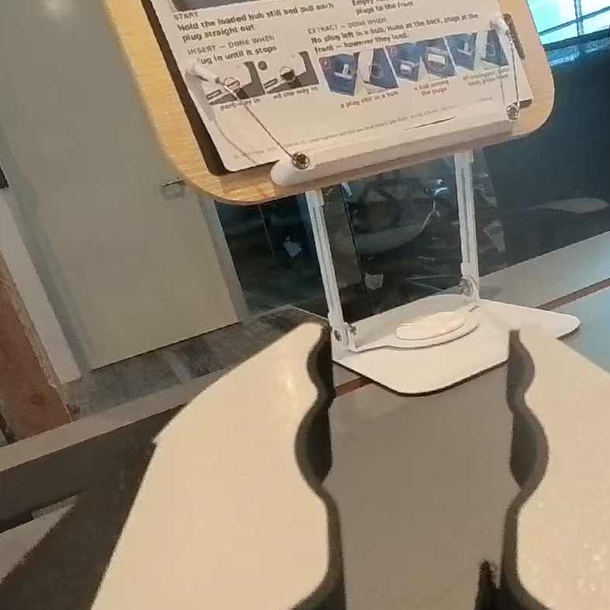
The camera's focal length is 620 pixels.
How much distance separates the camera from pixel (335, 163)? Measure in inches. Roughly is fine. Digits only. 18
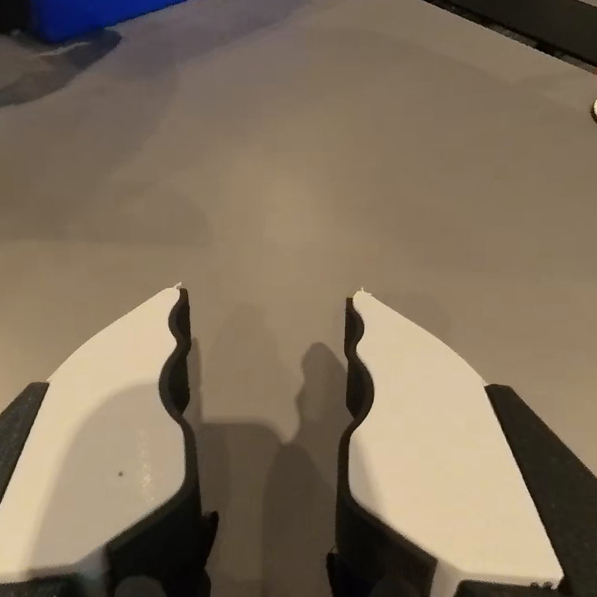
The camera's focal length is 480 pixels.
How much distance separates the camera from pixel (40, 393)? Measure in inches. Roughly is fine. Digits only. 3
